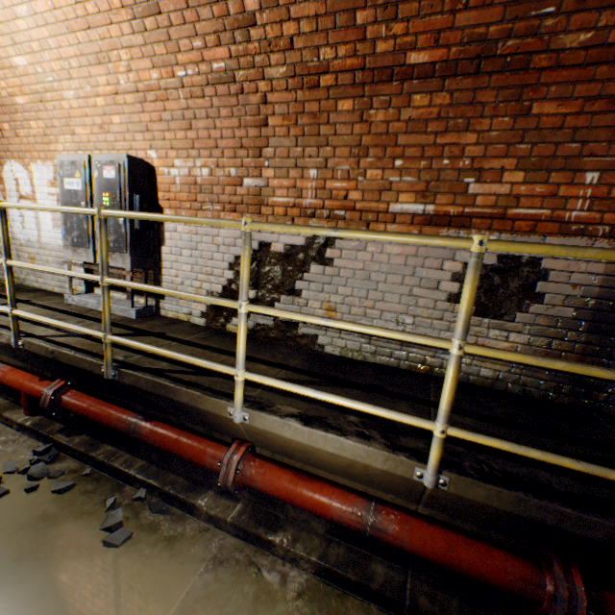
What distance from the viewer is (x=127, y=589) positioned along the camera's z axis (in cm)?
186

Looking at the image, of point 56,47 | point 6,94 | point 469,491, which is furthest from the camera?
point 6,94

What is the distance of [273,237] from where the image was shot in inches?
130

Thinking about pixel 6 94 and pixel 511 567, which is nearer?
pixel 511 567

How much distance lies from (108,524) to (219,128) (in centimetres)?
361

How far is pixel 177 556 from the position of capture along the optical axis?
2066 millimetres

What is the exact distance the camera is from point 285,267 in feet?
10.9

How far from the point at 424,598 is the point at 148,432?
7.34 feet

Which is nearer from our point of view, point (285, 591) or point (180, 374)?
point (285, 591)

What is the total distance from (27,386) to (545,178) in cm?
501

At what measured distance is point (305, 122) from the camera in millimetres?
2889

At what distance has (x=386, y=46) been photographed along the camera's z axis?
2396 mm

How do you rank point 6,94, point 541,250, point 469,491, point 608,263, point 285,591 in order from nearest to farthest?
point 541,250
point 469,491
point 285,591
point 608,263
point 6,94

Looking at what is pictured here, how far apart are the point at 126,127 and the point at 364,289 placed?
3.40 meters

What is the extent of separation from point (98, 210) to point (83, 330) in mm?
1000

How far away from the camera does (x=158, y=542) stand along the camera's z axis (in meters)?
2.15

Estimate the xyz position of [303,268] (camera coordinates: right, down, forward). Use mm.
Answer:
(-46, -412, 3258)

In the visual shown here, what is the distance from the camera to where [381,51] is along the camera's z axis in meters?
2.42

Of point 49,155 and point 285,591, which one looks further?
point 49,155

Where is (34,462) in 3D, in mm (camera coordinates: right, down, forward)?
(-2389, 1356, 2688)

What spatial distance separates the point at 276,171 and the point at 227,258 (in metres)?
1.11

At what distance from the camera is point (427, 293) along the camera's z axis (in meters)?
2.85

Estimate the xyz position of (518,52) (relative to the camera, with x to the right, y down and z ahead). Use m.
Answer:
(1.48, -1.79, 2.16)
